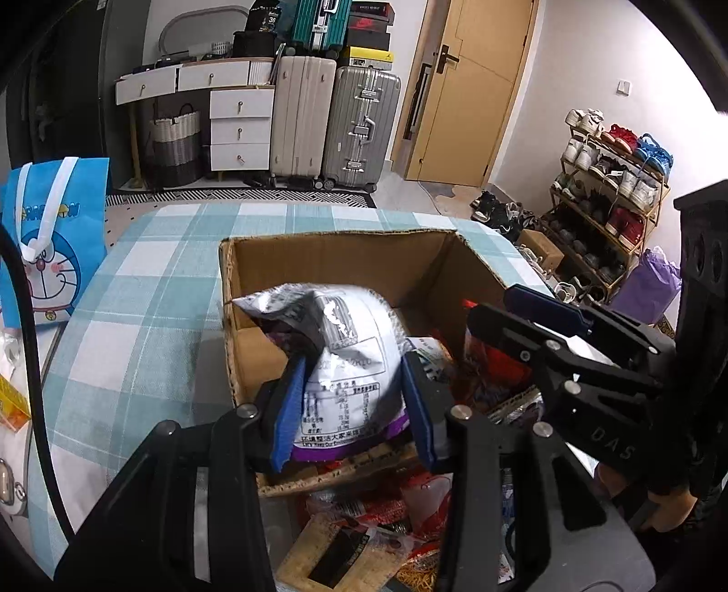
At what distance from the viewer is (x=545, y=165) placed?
1.946 metres

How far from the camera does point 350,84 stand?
1351 mm

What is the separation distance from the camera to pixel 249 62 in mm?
1185

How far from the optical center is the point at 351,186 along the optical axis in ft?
6.127

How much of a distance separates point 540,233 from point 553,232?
0.140 meters

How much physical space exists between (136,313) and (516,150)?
3141 mm

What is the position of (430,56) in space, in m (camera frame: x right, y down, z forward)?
(0.635, -1.991, 1.745)

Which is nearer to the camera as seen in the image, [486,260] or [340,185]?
[486,260]

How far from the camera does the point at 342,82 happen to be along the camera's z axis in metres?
1.344

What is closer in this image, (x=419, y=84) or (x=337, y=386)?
(x=337, y=386)

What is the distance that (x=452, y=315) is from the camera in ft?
1.011

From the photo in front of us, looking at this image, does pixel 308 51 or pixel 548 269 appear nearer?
pixel 308 51

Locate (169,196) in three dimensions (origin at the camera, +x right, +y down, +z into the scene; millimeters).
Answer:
(-1306, -640, 1574)

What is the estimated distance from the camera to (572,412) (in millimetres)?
77

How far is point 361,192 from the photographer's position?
1.956 m

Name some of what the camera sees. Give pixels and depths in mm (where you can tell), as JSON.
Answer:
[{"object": "shoe rack", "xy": [605, 205]}, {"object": "silver snack bag", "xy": [346, 337], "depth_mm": 110}, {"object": "blue cartoon bag", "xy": [46, 242]}, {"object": "open cardboard box", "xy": [346, 255], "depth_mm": 267}]

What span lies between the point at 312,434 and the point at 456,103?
2736mm

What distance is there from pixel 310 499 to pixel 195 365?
185mm
